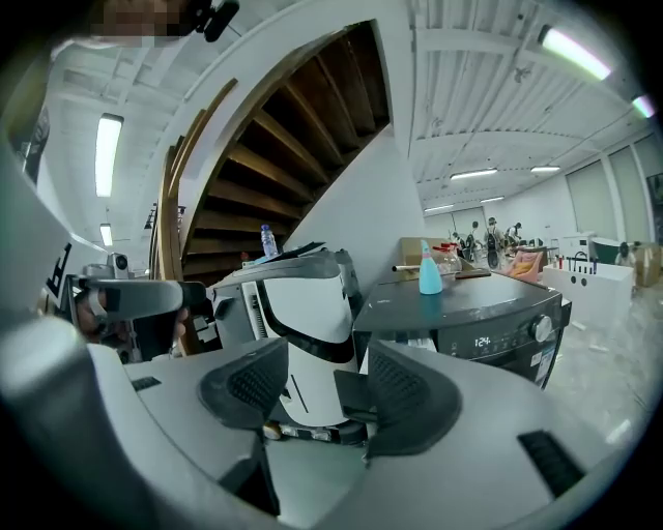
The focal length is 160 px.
The actual distance between the surface at (372, 184) and the surface at (368, 259) is close to 0.89 meters.
Behind the surface at (372, 184), at a greater camera distance, sits the surface at (435, 147), by 0.32 meters.
Judging by eye, the surface at (285, 235) is 2.03 meters from the camera.
The straight-line distance between the surface at (285, 235) and the surface at (406, 307) is 1.86 meters.
